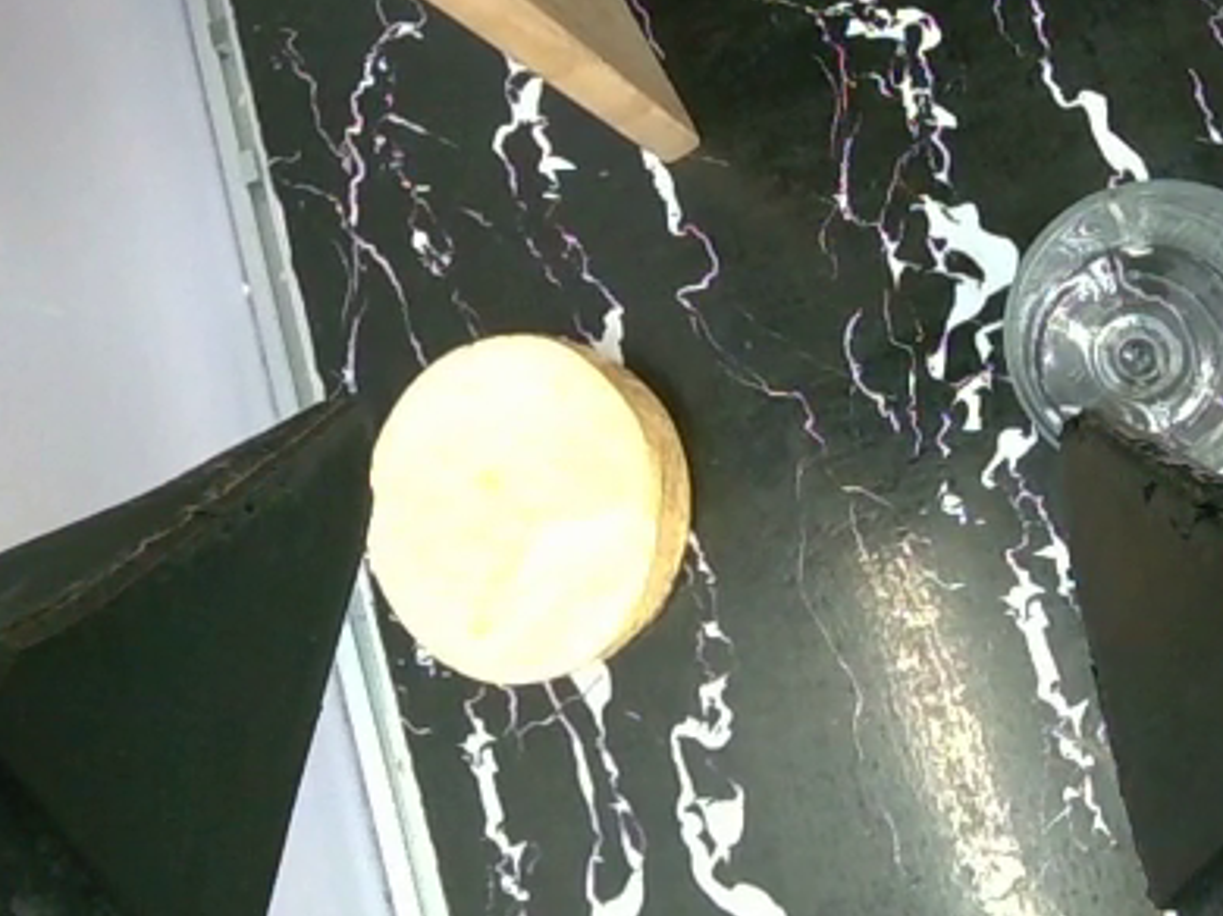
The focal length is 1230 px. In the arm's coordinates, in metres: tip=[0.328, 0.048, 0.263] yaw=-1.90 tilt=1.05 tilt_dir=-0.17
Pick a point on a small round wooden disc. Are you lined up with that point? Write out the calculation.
Small round wooden disc: pixel (525, 472)
Where the gripper would land if it went straight down: (926, 467)
Gap right in the image ≈ -0.120 m
Gap up in the image ≈ -0.003 m
Image right, in the arm's axes = (cos(yaw), sin(yaw)) = (cos(-1.90), sin(-1.90)) = (-0.323, -0.946)
Image up, in the arm's axes = (-sin(yaw), cos(yaw)) = (0.946, -0.323)
Move = gap right × image right + gap up × image up = -0.120 × (-0.323, -0.946) + (-0.003) × (0.946, -0.323) = (0.036, 0.114) m
New position = tip + move = (0.328, 0.048) + (0.036, 0.114) = (0.364, 0.162) m
Distance to move = √(0.036² + 0.114²) = 0.120 m
Lined up (within 0.02 m)? 0.120 ≥ 0.02, so no
